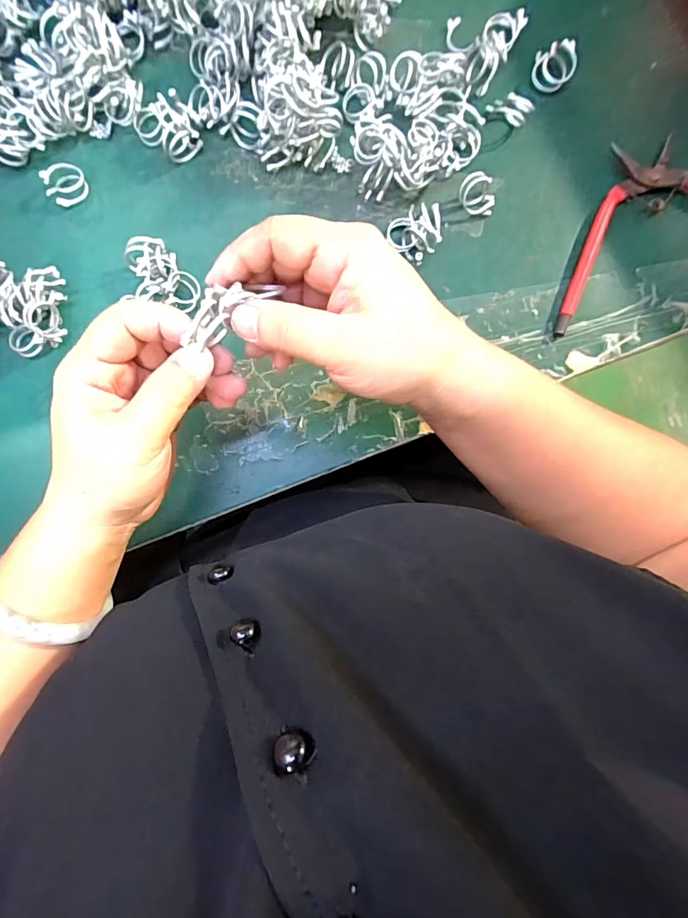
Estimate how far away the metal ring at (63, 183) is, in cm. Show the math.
Opposite edges: (55, 163), (74, 206)
Physical size: about 3.3 cm
Size in the image = sqrt((74 - 55)^2 + (206 - 163)^2) = 47 px
Focal length: about 460 px
Distance = focal length * physical size / size in the image = 460 * 3.3 / 47 = 32.3 cm
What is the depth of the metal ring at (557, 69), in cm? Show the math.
Opposite edges: (554, 41), (554, 93)
Physical size: about 3.5 cm
Size in the image = 93 - 41 = 52 px
Distance = focal length * physical size / size in the image = 460 * 3.5 / 52 = 31.0 cm
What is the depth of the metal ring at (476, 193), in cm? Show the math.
Opposite edges: (476, 170), (476, 217)
Physical size: about 3.1 cm
Size in the image = 217 - 170 = 47 px
Distance = focal length * physical size / size in the image = 460 * 3.1 / 47 = 30.3 cm
